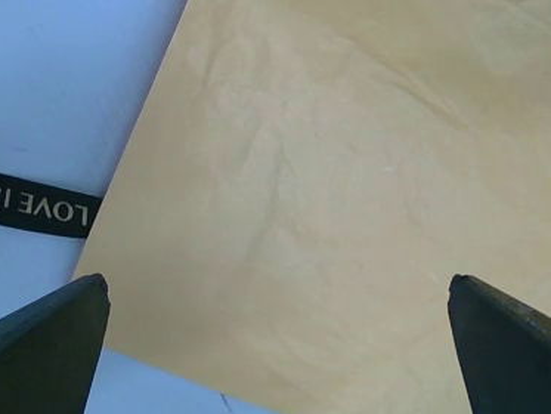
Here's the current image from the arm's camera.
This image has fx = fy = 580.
### Depth estimate for the black ribbon near (15,209), please. Give it in millimeters. Roughly is fine. Return JSON.
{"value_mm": 282}

### how far away is point (513,96) from the camera in this shot
Give it in millimeters. Roughly is fine. Return JSON.
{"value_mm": 310}

### how far away is point (2,357) from the black ribbon near (15,209)
Give it in millimeters. Roughly is fine. Return JSON.
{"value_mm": 206}

